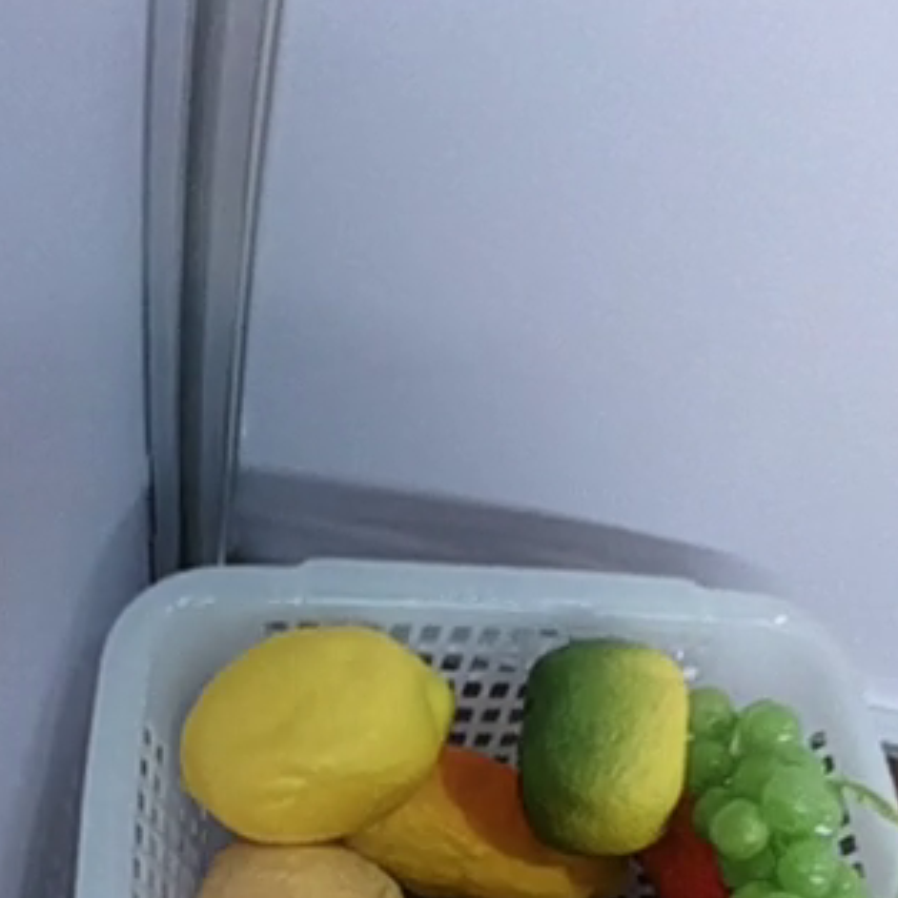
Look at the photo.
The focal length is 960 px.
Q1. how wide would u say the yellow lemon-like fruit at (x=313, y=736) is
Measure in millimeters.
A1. From the image, the width of the yellow lemon-like fruit at (x=313, y=736) is estimated at 66 millimeters.

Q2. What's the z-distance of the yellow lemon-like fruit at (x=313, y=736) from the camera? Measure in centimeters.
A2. From the lens, the yellow lemon-like fruit at (x=313, y=736) is about 27.3 centimeters away.

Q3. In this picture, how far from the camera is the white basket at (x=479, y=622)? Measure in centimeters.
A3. The camera is separated from the white basket at (x=479, y=622) by 32.3 centimeters.

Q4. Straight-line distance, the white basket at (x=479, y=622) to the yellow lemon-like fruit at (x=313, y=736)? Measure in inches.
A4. The 3D distance between the white basket at (x=479, y=622) and the yellow lemon-like fruit at (x=313, y=736) comes to 3.1 inches.

